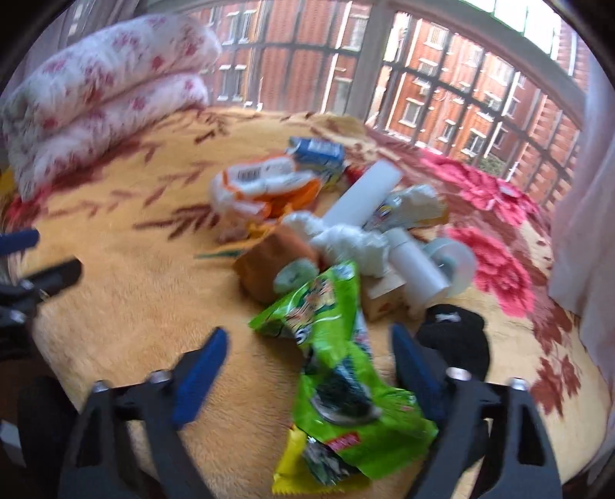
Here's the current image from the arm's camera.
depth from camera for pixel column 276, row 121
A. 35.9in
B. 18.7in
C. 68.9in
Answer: B
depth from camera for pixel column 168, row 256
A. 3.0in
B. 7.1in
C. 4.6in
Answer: B
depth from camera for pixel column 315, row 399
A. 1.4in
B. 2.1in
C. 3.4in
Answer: C
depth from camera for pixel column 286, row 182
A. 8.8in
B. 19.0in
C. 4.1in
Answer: A
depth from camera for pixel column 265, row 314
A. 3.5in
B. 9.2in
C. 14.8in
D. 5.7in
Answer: D
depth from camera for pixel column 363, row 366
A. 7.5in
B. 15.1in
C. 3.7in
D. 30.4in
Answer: C
